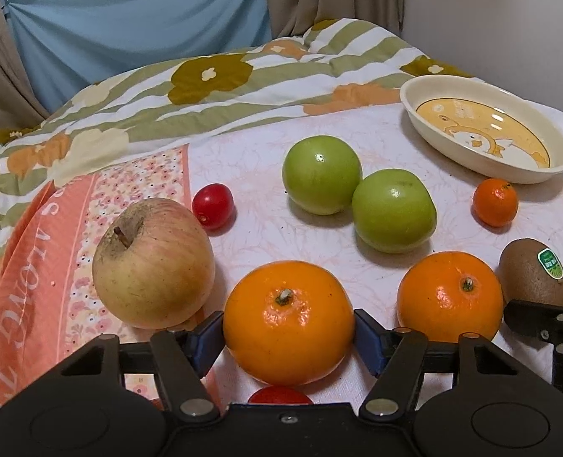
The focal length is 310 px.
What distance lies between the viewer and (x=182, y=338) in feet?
0.350

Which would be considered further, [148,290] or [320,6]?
[320,6]

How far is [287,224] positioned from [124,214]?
0.111m

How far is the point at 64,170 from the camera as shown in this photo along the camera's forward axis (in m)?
0.664

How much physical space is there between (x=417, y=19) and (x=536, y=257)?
1458mm

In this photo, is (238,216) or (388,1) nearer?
(238,216)

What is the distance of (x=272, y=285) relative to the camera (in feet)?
0.436

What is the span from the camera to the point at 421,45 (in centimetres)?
117.1

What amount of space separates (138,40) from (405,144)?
138.0 cm

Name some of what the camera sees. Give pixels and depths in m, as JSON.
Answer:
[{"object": "striped floral quilt", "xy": [211, 81], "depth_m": 0.819}, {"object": "russet apple", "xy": [154, 263], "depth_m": 0.137}, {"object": "cherry tomato", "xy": [213, 206], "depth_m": 0.214}]

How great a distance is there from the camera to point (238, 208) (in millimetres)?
240

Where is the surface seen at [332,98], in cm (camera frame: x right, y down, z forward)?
(12.7, -33.0, 73.7)

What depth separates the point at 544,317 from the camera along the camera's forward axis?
112 mm

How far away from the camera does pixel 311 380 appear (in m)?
0.128

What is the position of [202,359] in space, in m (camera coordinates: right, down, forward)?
(-0.030, 0.049, 0.107)

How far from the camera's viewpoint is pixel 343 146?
20.5 centimetres

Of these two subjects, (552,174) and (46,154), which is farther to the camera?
(46,154)
